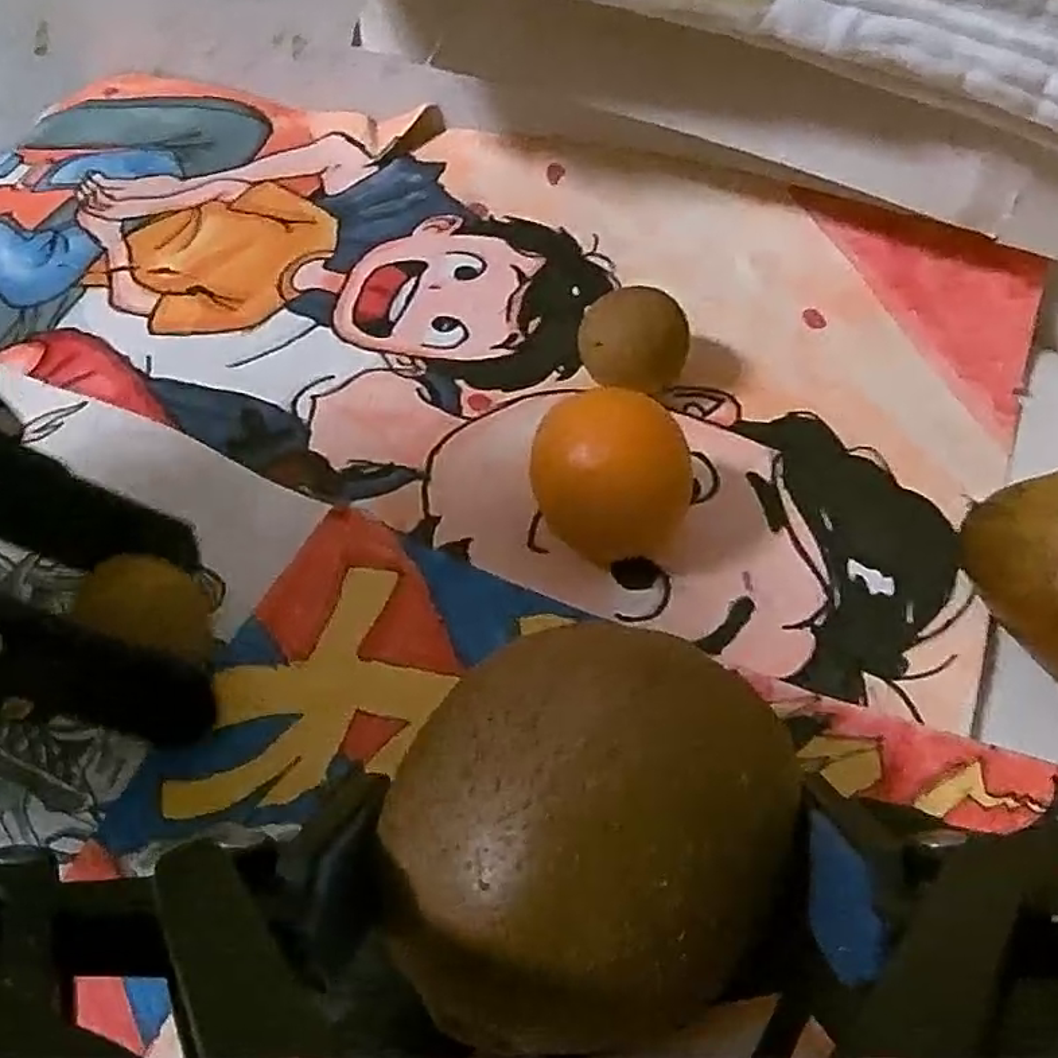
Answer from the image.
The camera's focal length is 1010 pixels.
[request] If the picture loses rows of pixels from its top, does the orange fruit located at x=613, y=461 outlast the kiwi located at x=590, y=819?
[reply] no
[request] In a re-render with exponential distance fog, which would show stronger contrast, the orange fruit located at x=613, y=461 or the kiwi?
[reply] the kiwi
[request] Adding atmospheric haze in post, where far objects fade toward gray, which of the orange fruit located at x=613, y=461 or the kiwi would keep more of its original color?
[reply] the kiwi
